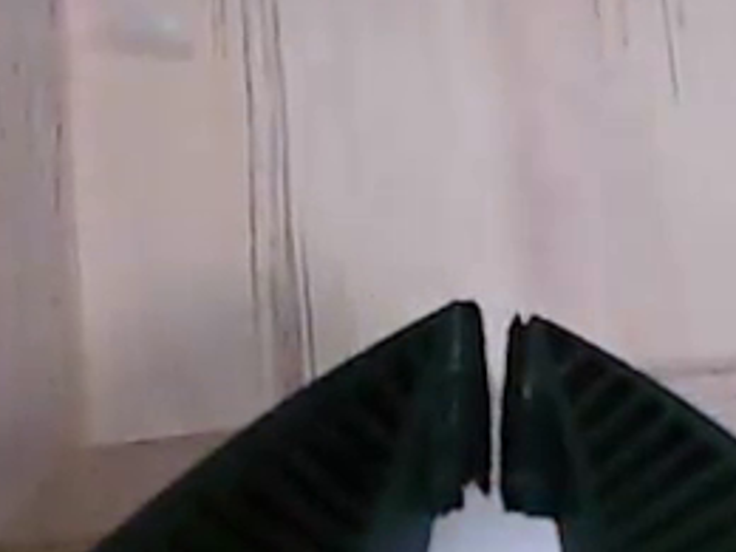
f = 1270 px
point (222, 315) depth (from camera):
6.8 inches
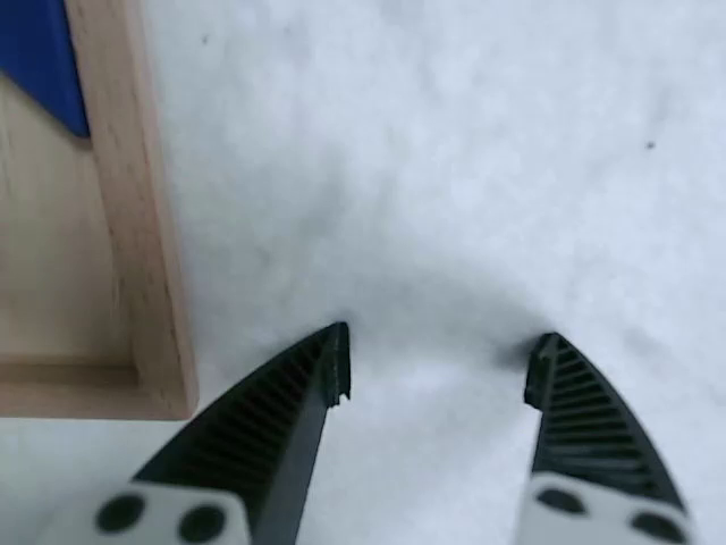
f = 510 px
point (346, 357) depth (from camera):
4.6 inches
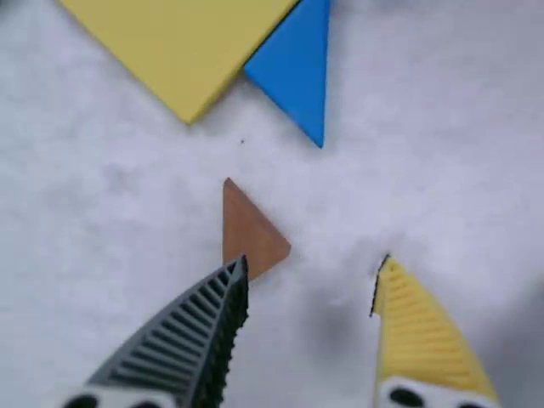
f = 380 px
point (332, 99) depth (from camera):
4.8 inches
